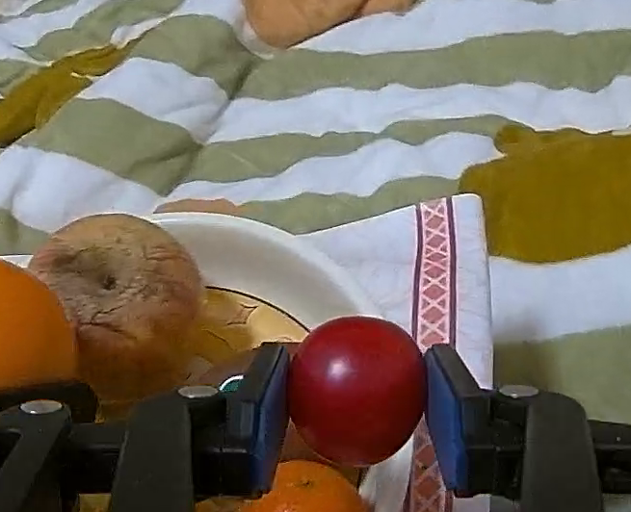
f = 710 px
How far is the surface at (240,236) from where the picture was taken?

29.4cm

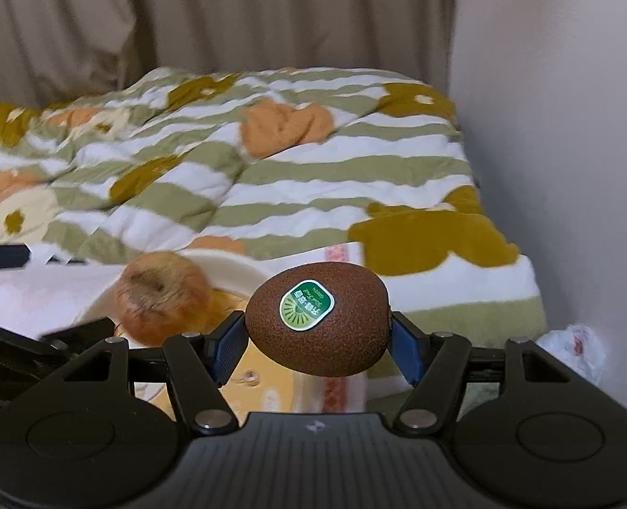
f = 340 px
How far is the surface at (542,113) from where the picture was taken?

56.0cm

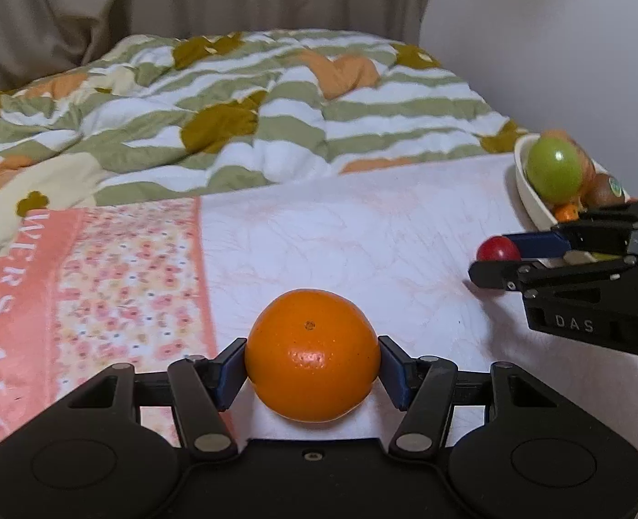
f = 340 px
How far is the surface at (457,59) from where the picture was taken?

99.3cm

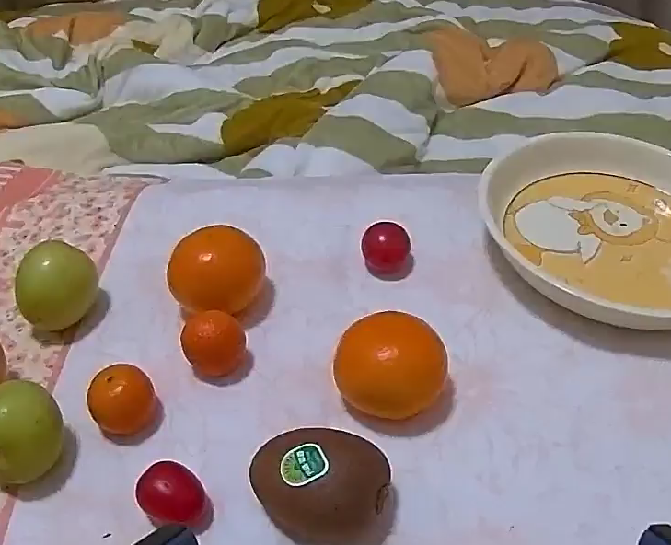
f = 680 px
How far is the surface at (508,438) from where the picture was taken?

33.8cm

